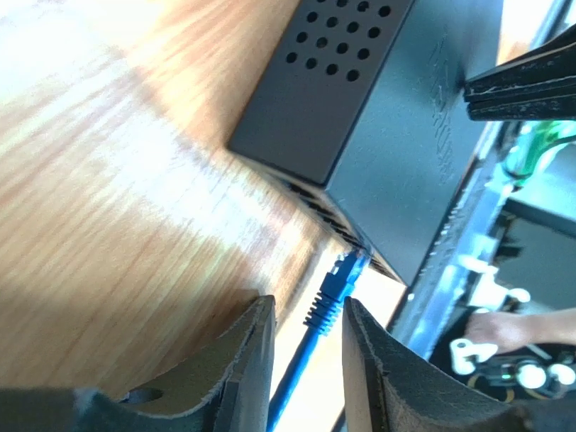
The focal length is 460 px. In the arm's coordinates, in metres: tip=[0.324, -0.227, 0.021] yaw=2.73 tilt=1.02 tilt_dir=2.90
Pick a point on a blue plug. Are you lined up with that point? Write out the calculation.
Blue plug: at (333, 289)
Going straight down, the gripper lands at: (274, 295)
Gap right in the image ≈ 0.017 m
Gap up in the image ≈ -0.004 m
Image right, in the arm's axes = (cos(yaw), sin(yaw)) = (cos(2.73), sin(2.73)) = (-0.916, 0.400)
Image up, in the arm's axes = (-sin(yaw), cos(yaw)) = (-0.400, -0.916)
Move = gap right × image right + gap up × image up = 0.017 × (-0.916, 0.400) + (-0.004) × (-0.400, -0.916) = (-0.014, 0.010) m
Target = tip + move = (0.324, -0.227) + (-0.014, 0.010) = (0.310, -0.217) m
Length of the move = √((-0.014)² + 0.010²) = 0.017 m
Lined up (within 0.02 m)? 0.017 < 0.02, so yes
